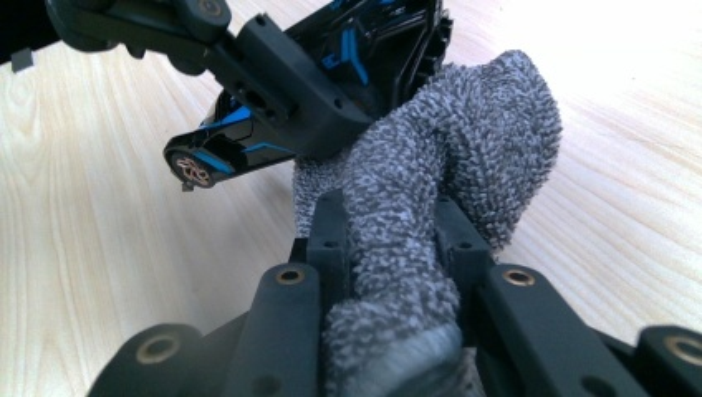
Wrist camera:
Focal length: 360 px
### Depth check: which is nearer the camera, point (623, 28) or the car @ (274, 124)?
The car @ (274, 124) is in front.

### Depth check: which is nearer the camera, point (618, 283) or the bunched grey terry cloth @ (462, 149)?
The bunched grey terry cloth @ (462, 149) is in front.

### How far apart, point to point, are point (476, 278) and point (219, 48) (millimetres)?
Just about 79 millimetres.

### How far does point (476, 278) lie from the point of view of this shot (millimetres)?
Roughly 75 millimetres from the viewpoint.

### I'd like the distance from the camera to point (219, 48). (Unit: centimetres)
Approximately 9 centimetres.

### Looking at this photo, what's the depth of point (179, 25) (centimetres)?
That's 8 centimetres.

